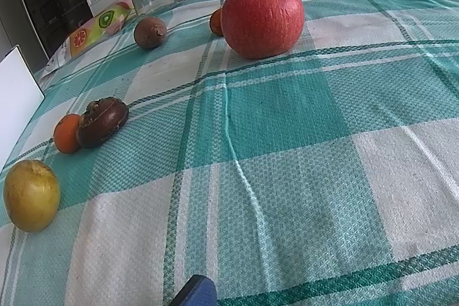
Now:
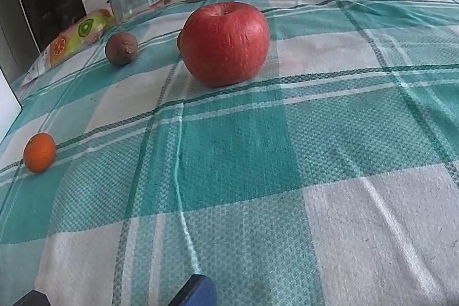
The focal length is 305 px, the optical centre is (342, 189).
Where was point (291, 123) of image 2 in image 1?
[332, 86]
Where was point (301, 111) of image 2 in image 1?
[340, 76]
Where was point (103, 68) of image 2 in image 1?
[131, 53]
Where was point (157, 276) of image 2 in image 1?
[215, 217]
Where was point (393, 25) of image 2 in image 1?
[412, 7]
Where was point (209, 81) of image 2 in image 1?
[249, 53]
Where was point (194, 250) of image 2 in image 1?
[253, 191]
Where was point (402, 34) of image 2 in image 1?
[422, 14]
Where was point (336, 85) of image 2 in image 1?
[369, 55]
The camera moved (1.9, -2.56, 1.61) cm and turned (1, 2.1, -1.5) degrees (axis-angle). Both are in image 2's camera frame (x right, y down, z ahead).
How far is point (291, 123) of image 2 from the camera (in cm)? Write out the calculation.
Same point in image 1: (332, 86)
Lens distortion: small
Corrected for the turn = (332, 86) rotated by (-1, -2.1, 1.5) degrees = (324, 91)
Parallax in x = 324 − 291 = 33 px
Pixels from centre = 324 − 342 = -18 px
Depth = (focal length × move right − pixels from centre × move ahead) / parallax = (305 × 1.9 − (-18) × 1.61) / 33 = (579.5 − (-28.98)) / 33 = 608.48 / 33 = 18.4 cm
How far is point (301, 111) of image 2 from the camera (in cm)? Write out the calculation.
Same point in image 1: (340, 76)
Lens distortion: too large to triangulate
Depth by eye ≈ 18.5 cm
